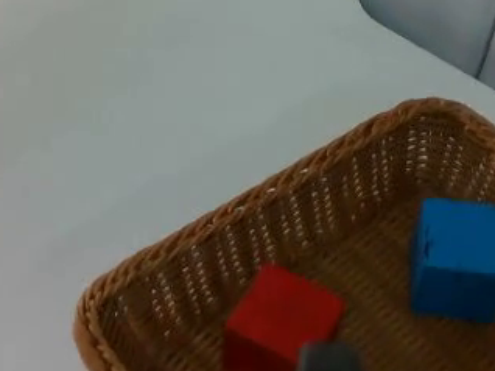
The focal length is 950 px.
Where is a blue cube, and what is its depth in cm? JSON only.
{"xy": [461, 254], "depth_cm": 53.4}
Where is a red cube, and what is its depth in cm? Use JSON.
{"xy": [285, 314], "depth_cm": 50.4}
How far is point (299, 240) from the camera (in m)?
0.59
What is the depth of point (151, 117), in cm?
68.0
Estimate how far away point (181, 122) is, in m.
0.68
